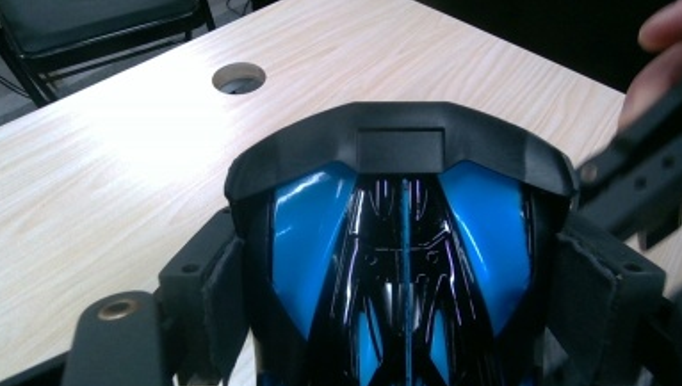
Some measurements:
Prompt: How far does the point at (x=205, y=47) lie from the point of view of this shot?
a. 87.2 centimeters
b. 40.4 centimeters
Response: b

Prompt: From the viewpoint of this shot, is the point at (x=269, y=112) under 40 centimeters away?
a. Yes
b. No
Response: a

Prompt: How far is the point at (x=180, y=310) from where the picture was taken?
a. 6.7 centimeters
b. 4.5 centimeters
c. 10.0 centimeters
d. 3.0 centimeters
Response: a

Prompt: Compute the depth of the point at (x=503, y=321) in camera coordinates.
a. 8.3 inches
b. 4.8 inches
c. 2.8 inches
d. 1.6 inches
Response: c

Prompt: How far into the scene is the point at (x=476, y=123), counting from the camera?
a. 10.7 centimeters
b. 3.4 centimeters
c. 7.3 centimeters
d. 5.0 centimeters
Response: c

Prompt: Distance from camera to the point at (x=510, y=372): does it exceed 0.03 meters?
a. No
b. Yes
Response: b

